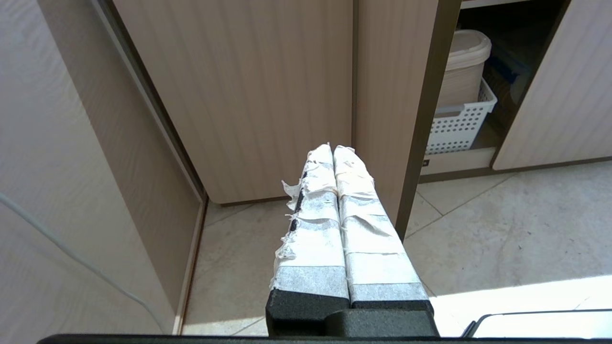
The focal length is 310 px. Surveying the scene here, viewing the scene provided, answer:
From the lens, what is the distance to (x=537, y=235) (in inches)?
32.08

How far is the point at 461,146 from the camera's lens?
90.2cm

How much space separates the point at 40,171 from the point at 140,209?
0.794ft

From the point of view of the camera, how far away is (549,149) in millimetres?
879

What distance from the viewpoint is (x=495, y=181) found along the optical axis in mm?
951

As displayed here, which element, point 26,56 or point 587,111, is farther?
point 587,111

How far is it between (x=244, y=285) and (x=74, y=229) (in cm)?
45.5

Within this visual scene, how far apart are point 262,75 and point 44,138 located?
40.4 centimetres

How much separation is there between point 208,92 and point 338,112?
0.31m

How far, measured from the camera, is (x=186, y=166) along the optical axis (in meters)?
0.87

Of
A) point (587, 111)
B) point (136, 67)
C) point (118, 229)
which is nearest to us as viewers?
point (118, 229)

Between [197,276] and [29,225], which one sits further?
[197,276]

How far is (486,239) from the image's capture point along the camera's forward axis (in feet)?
2.71

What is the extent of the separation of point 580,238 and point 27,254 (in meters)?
1.13

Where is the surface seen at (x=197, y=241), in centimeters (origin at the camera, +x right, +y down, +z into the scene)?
(-30.9, 18.4, 89.5)

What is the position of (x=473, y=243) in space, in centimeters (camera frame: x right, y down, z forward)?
(44.7, 17.8, 81.9)

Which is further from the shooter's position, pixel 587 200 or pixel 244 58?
pixel 587 200

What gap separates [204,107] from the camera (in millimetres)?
717

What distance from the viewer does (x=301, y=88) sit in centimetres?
70.3

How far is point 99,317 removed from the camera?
473 millimetres

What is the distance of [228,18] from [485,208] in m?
0.83

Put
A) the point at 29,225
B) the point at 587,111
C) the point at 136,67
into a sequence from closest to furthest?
the point at 29,225 < the point at 136,67 < the point at 587,111

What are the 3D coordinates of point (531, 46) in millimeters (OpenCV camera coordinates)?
(641, -371, 866)
